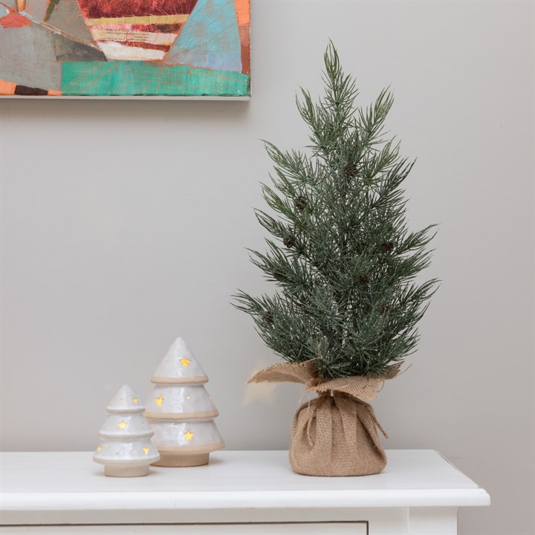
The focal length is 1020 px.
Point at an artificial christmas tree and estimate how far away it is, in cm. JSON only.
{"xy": [339, 276], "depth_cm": 139.2}
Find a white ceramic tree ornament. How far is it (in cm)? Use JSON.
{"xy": [182, 411], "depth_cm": 145.0}
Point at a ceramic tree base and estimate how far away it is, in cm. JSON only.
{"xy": [126, 469], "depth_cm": 139.2}
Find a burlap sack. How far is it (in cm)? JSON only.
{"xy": [333, 422], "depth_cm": 140.1}
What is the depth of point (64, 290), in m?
1.665
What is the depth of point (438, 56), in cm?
168.9
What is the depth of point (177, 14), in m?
1.650
